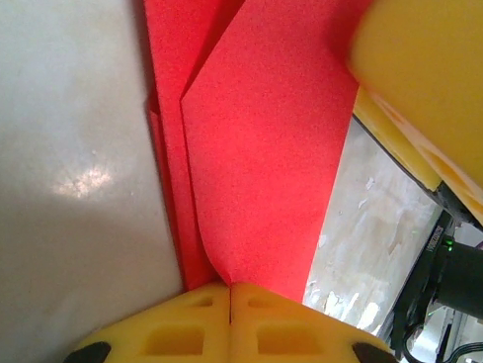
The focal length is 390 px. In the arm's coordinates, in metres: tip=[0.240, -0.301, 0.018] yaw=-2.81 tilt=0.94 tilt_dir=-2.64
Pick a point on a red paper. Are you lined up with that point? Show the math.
Red paper: pixel (264, 117)
Going straight down, the gripper lands at: (214, 293)
Gap right in the picture ≈ 0.007 m
Gap up in the picture ≈ 0.045 m
Picture right, in the arm's axes = (cos(yaw), sin(yaw)) = (cos(-2.81), sin(-2.81)) = (-0.946, -0.326)
Picture up, in the arm's axes = (-sin(yaw), cos(yaw)) = (0.326, -0.946)
Move = gap right × picture right + gap up × picture up = 0.007 × (-0.946, -0.326) + 0.045 × (0.326, -0.946) = (0.008, -0.045) m
New position = tip + move = (0.240, -0.301) + (0.008, -0.045) = (0.248, -0.346) m
Distance to move = √(0.008² + (-0.045)²) = 0.046 m
Lined up (within 0.02 m)? 0.046 ≥ 0.02, so no
